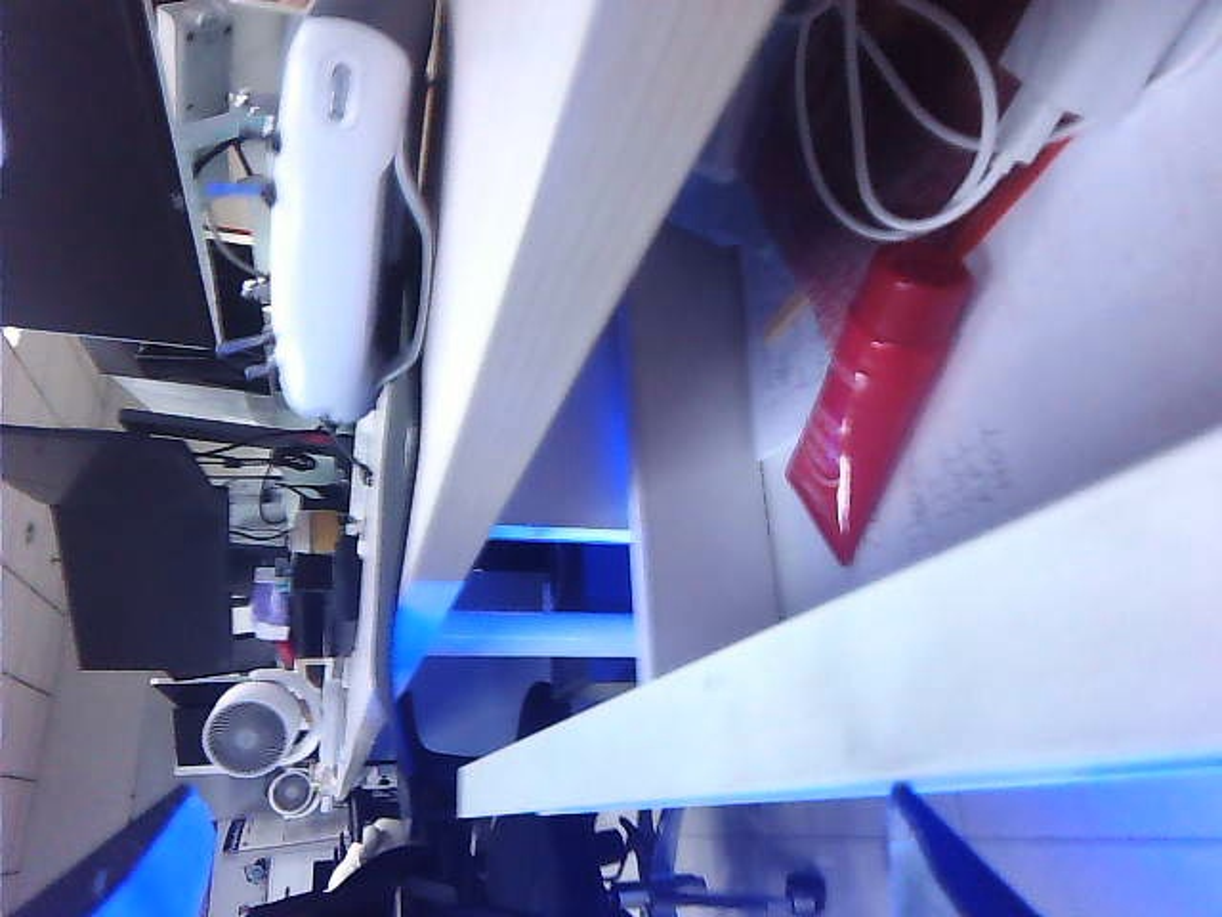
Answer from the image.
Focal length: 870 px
Would it be incorrect to say the white controller sits farther from the lens than the fan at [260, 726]?
Yes
Suppose the wrist-camera picture is spun 180 degrees. Of the white controller or the fan, which ends up closer to the image's top?
The fan
Cutting the print down the middle and keeping only the right piece, would you still have most of the white controller?
No
Taking image rows numbered from the bottom, is the row of the fan minus the row of the white controller negative or positive?
Negative
Would `dist(the white controller) < dist(the fan)` evaluate to true, with dist measured from the camera?
Yes
If the photo were rotated a quarter turn clockwise, would the fan end up nearer the bottom or top?
Top
